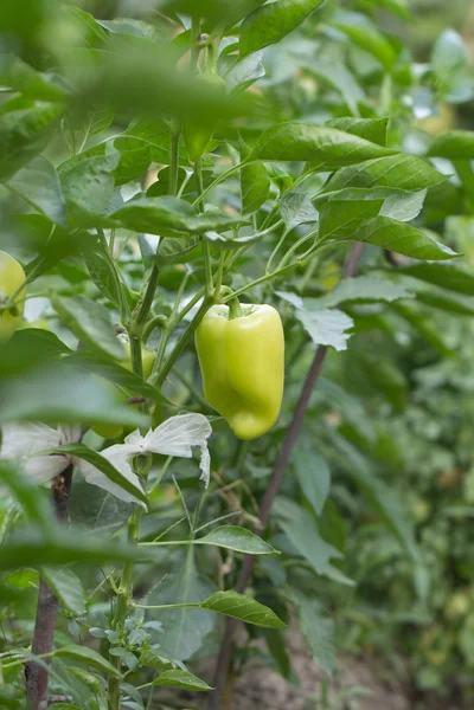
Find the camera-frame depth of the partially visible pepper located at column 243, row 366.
Around 79.2 cm.
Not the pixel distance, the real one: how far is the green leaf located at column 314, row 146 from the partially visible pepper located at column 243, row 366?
That's roughly 16.4 cm.
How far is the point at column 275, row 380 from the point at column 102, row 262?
About 14.9 cm.
